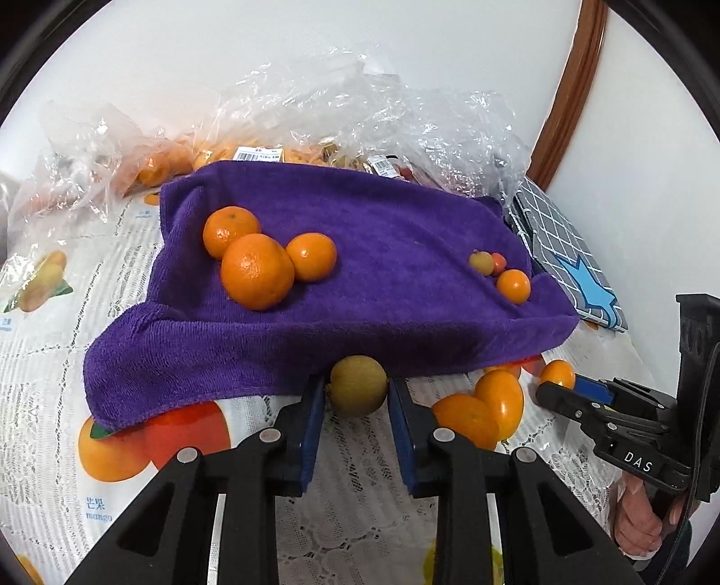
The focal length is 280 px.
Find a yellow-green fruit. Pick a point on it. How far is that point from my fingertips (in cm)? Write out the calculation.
Where the fingertips would meet: at (355, 384), depth ≈ 13.1 cm
Yellow-green fruit: at (358, 384), depth ≈ 11.0 cm
Forward = object depth - fingertip depth = 11.0 - 13.1 = -2.1 cm
Right of the fingertips ≈ 0.2 cm
Down from the fingertips ≈ -0.5 cm
Total distance = √(forward² + right² + down²) = √((-2.1)² + 0.2² + (-0.5)²) = 2.2 cm
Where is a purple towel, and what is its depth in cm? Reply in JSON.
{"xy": [361, 251], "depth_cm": 22.1}
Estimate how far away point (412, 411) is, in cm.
9.0
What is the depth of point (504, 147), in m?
0.299
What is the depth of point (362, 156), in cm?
30.6
